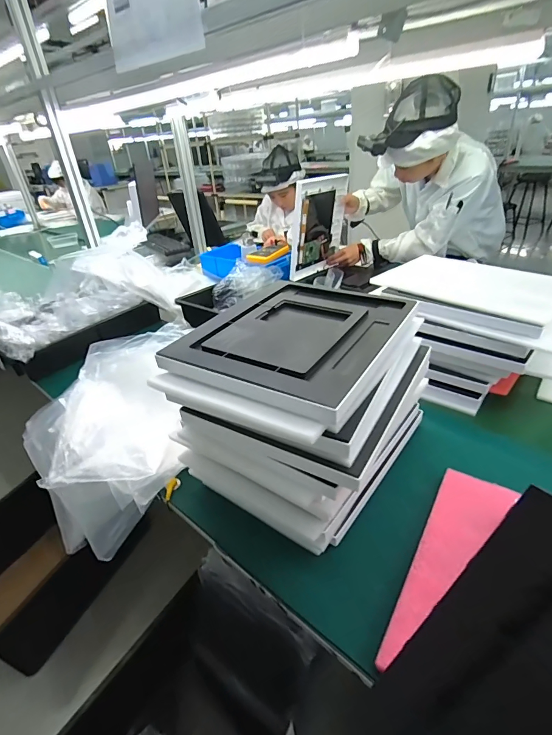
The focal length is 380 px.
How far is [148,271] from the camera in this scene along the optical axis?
1.090 m

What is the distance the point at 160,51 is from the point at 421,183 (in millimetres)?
892

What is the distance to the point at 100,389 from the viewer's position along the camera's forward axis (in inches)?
30.64

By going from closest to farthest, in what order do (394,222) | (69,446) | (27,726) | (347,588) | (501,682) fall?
(501,682) → (347,588) → (69,446) → (27,726) → (394,222)

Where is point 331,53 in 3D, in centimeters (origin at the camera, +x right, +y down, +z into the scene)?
(8.2, -46.9, 56.8)

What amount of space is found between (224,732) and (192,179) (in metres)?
1.686

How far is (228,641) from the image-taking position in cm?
94.6

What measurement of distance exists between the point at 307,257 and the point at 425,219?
0.393 meters

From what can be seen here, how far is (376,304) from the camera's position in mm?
589

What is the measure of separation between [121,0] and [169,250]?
38.97 inches

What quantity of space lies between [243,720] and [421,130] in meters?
1.508

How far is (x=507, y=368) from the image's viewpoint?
0.659 metres

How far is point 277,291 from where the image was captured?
2.105 feet

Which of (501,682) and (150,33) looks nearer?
(501,682)

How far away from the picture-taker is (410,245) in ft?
4.170

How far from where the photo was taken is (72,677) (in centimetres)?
106.8

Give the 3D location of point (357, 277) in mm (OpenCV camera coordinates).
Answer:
(288, -321, 1351)

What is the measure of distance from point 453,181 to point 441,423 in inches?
32.66

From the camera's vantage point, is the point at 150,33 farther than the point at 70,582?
No

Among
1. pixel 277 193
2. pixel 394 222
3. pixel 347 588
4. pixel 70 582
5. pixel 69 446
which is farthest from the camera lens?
pixel 277 193

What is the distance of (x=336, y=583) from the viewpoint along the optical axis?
0.469 metres

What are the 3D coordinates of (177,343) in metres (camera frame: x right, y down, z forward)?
(-0.129, -0.031, 0.498)

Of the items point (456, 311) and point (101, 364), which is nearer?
point (456, 311)
